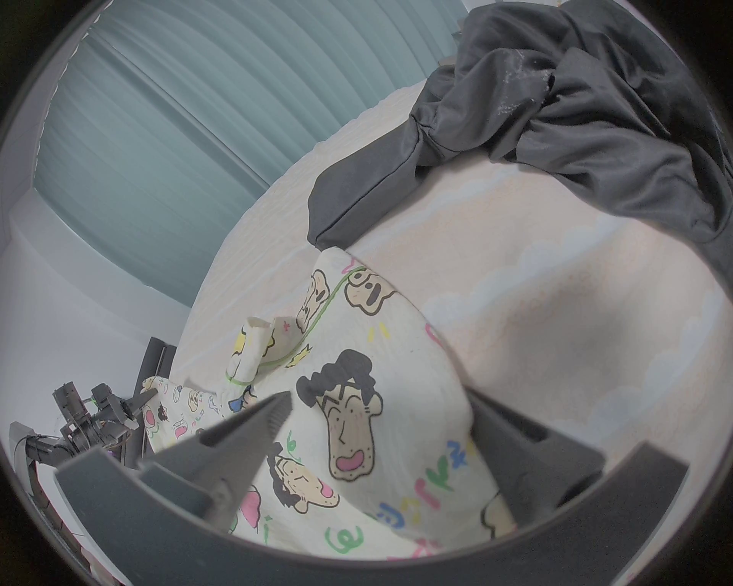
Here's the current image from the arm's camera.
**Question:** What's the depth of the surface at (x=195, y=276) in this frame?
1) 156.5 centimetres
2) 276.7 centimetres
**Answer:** 1

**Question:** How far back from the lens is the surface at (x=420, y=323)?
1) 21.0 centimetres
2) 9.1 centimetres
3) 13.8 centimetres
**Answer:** 2

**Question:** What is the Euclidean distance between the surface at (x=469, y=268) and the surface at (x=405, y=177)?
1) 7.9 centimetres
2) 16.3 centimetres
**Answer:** 1

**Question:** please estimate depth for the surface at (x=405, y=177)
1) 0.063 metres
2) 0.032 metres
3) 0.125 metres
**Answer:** 3

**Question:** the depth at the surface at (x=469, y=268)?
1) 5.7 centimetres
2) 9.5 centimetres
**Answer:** 2

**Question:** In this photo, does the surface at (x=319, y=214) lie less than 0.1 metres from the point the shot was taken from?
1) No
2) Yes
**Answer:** 1

